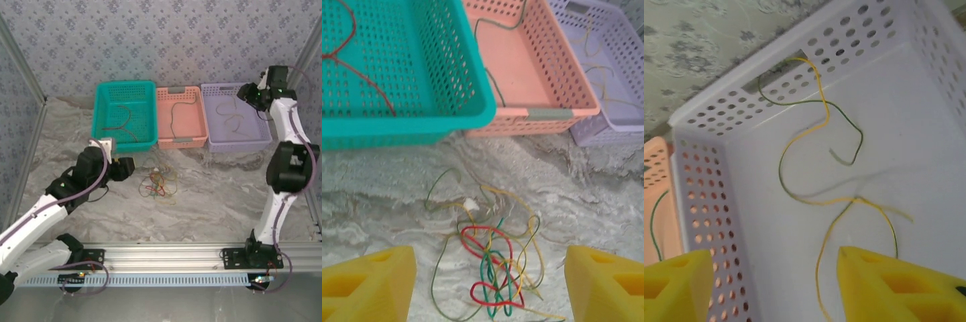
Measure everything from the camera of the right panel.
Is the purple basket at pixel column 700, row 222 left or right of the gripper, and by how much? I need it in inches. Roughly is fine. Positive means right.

-3

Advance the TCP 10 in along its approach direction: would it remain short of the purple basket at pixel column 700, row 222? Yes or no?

No.

